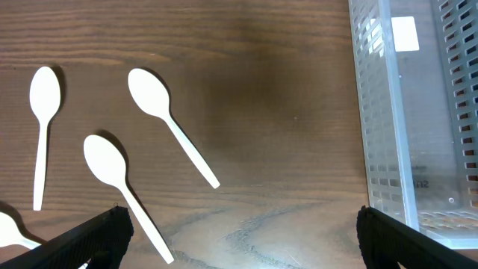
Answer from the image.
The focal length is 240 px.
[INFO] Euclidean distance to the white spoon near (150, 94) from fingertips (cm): 24.0
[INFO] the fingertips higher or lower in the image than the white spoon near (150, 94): lower
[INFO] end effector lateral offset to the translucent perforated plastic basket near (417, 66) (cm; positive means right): 21.3
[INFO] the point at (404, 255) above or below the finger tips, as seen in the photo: below
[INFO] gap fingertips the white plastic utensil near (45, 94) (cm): 32.2
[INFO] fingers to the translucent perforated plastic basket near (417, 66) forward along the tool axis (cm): 22.8
